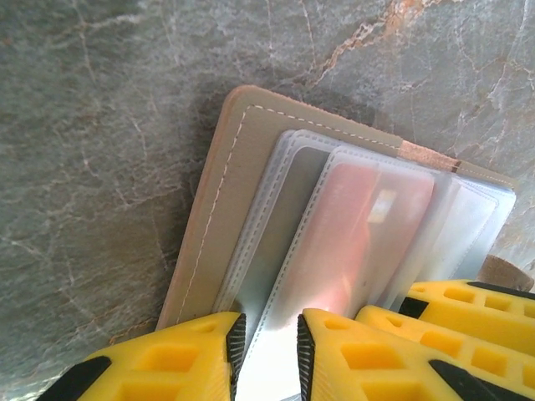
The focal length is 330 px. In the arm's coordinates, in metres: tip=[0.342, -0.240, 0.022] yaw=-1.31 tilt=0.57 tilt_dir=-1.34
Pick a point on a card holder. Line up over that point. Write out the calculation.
Card holder: pixel (218, 200)
Where the gripper would land: (262, 316)
Offset right in the picture ~ -0.008 m
Offset up in the picture ~ 0.038 m
Picture right, in the arm's axes = (cos(yaw), sin(yaw)) = (cos(-1.31), sin(-1.31)) = (0.258, -0.966)
Picture up, in the arm's axes = (-sin(yaw), cos(yaw)) = (0.966, 0.258)
Move = offset right * picture right + offset up * picture up = -0.008 * (0.258, -0.966) + 0.038 * (0.966, 0.258) = (0.035, 0.018) m
Goal = tip + move = (0.342, -0.240) + (0.035, 0.018) = (0.377, -0.222) m
Distance to move = sqrt(0.035**2 + 0.018**2) = 0.039 m
Lined up before moving (within 0.02 m)? 0.039 >= 0.02, so no
